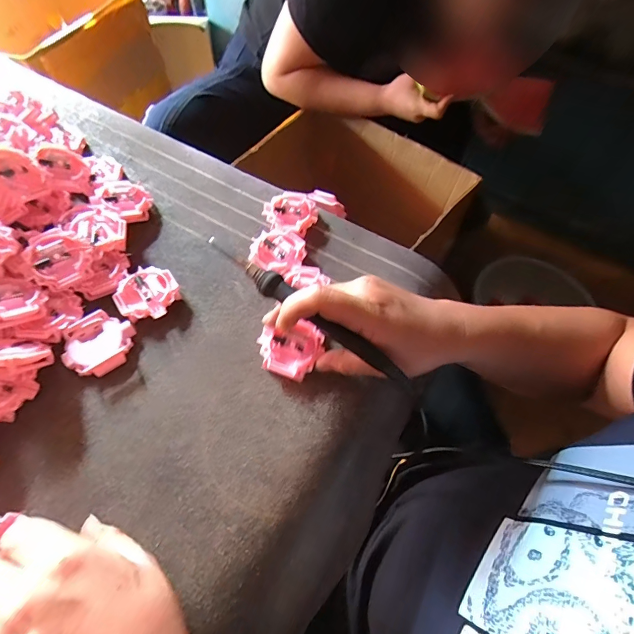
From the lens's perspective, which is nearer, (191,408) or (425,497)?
(191,408)

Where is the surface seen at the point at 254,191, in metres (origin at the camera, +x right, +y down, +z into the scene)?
(-0.070, -0.141, 0.428)

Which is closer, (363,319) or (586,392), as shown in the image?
(363,319)

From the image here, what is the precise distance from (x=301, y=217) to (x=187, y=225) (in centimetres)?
12.0

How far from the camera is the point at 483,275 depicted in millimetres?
1128

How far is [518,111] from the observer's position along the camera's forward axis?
76.9 centimetres

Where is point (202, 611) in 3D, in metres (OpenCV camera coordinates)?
(-0.073, 0.187, 0.243)

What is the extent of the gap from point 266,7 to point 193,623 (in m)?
0.995

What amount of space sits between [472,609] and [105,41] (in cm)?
128.3

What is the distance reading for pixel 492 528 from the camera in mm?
307

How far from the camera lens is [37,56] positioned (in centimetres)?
82.9

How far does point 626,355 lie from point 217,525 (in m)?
0.354

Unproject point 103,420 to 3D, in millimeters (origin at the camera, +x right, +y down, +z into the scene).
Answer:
(-166, 81, 298)

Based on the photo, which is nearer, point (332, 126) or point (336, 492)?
point (336, 492)

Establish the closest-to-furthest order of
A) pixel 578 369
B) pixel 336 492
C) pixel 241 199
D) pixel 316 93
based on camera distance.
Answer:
pixel 336 492, pixel 578 369, pixel 241 199, pixel 316 93

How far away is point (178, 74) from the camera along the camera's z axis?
1467 millimetres

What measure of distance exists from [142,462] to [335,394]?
0.510ft

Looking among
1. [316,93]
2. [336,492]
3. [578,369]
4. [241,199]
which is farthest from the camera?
[316,93]

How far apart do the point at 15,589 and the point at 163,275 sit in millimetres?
237

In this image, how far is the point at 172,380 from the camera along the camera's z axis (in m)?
0.315

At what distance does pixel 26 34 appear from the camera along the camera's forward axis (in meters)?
1.137

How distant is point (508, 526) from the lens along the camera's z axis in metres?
0.297

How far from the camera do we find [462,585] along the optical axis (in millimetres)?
289
